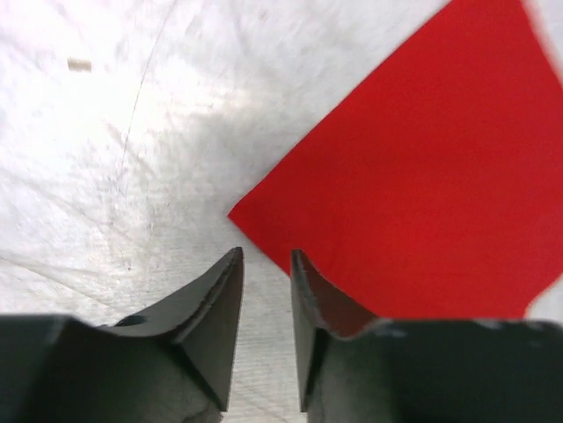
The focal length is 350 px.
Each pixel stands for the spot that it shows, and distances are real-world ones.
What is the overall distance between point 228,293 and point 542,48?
229mm

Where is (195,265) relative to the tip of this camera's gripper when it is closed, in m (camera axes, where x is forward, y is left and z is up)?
(0.044, 0.042, -0.011)

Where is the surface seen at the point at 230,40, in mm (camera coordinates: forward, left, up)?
(171, 25, 86)

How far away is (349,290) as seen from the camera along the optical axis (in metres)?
0.213

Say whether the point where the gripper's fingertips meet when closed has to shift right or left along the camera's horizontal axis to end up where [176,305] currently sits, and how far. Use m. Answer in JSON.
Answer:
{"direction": "left", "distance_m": 0.021}

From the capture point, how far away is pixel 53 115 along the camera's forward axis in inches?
6.44

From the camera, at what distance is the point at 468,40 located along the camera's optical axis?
0.627 ft

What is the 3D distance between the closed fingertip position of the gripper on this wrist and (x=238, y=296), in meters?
0.024

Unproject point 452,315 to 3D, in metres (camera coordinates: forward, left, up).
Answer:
(0.232, -0.117, -0.067)

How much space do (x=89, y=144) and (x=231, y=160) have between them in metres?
0.070

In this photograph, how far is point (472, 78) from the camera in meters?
0.197

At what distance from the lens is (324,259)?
0.674 feet

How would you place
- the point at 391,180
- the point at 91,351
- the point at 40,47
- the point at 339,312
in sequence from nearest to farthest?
the point at 91,351, the point at 339,312, the point at 40,47, the point at 391,180

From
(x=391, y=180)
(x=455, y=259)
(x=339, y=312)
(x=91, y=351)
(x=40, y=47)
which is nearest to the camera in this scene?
(x=91, y=351)

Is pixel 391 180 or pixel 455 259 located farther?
pixel 455 259

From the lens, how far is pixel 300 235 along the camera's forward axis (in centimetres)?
19.9

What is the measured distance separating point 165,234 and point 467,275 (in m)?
0.192

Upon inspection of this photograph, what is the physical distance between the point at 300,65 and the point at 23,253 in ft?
0.565

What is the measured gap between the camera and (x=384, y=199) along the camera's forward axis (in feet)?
0.668

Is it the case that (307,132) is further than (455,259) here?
No

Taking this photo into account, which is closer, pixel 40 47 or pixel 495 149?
pixel 40 47

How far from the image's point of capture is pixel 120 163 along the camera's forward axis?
6.85 inches

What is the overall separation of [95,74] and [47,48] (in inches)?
0.88

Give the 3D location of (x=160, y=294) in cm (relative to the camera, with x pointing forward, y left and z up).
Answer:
(19.3, 6.7, -4.4)

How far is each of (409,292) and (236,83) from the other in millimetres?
164

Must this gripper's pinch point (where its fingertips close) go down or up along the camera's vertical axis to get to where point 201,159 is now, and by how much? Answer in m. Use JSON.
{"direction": "up", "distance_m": 0.046}

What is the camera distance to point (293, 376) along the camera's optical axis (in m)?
0.221
